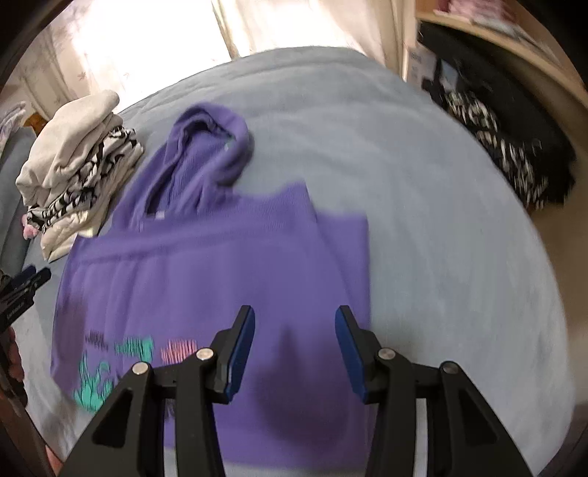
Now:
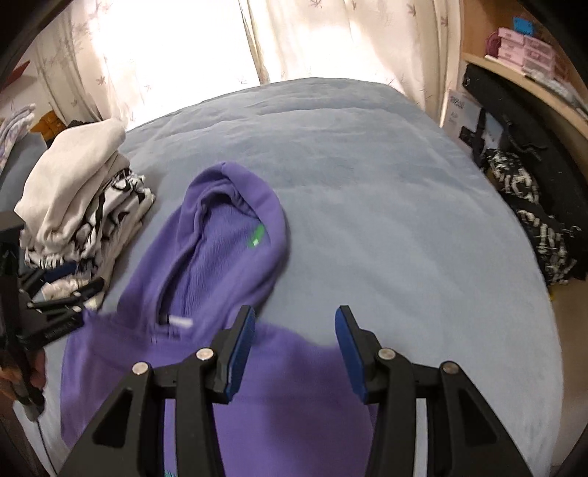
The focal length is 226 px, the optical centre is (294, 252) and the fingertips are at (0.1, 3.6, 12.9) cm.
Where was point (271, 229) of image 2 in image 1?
[237, 135]
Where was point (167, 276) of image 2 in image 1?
[155, 184]
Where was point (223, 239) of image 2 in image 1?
[201, 151]
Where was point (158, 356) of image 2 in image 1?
[145, 238]
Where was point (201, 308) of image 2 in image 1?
[182, 194]
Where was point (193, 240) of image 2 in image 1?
[177, 156]
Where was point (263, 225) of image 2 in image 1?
[231, 137]
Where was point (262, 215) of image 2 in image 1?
[231, 129]
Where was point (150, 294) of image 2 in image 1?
[141, 201]
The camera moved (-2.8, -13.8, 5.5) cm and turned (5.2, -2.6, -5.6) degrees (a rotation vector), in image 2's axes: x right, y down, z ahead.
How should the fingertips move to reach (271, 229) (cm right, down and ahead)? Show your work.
In image 1: (237, 135)
Lens distortion: too large to triangulate
Depth ~ 27.5 cm
Right of the camera = (x - centre x) * depth / focal length = (271 - 294) * 27.5 / 226 = -2.8 cm
Down from the camera = (y - centre y) * depth / focal length = (229 - 252) * 27.5 / 226 = -2.8 cm
Offset = (right, down, depth) - fingertips = (-2.8, -2.8, 27.5) - (0.1, 3.6, 12.9) = (-2.9, -6.4, 14.6) cm
Would the fingertips close on that exact spot? no
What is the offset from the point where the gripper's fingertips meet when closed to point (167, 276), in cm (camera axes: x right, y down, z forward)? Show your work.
In image 1: (155, 184)
Lens distortion: too large to triangulate
Depth ~ 26.8 cm
Right of the camera ~ -17.2 cm
Down from the camera ~ 3.2 cm
Offset = (right, down, depth) - fingertips = (-17.2, 3.2, 26.8) - (0.1, 3.6, 12.9) = (-17.3, -0.4, 13.9) cm
Would the fingertips close on that exact spot? no
